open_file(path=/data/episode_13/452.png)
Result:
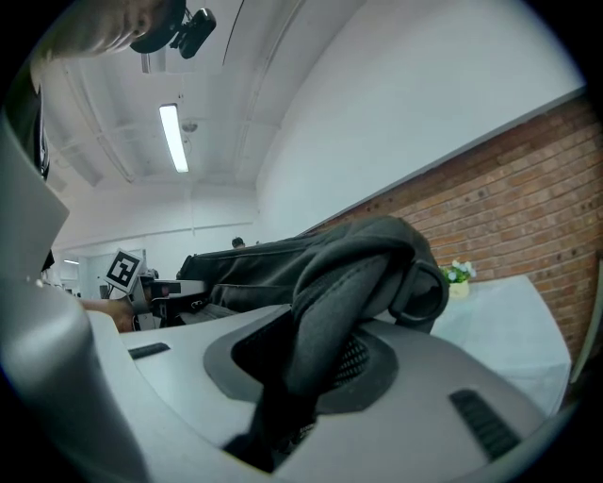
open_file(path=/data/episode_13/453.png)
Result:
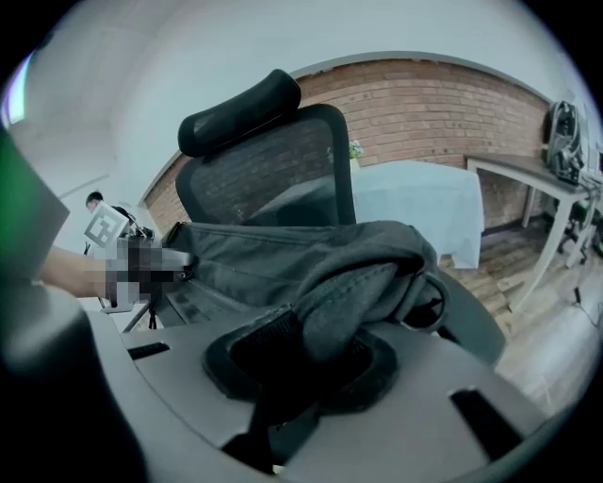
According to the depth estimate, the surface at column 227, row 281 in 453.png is eighteen centimetres from the camera.
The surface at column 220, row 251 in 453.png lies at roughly twenty centimetres from the camera.
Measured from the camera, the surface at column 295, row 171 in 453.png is thirty-three centimetres away.
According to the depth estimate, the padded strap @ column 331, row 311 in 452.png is seven centimetres from the camera.
